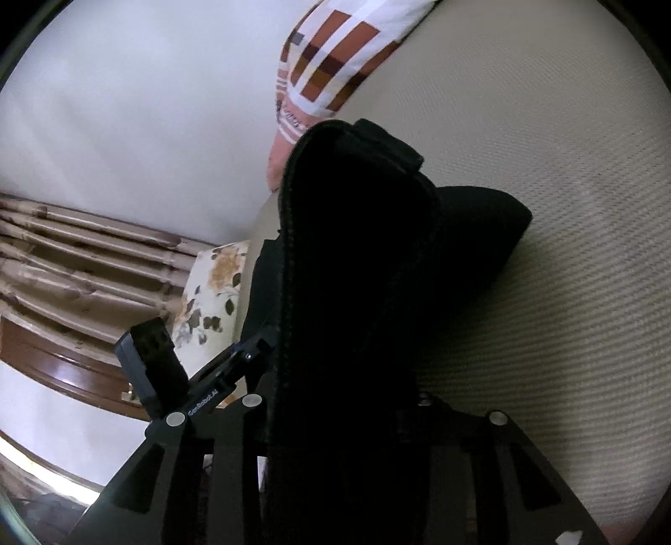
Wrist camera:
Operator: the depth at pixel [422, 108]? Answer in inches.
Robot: Looks like 6.9 inches.
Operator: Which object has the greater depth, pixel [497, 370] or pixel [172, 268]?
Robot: pixel [172, 268]
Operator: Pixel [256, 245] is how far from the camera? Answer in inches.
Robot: 27.2 inches, roughly.
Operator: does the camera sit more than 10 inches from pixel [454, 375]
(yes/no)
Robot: No.
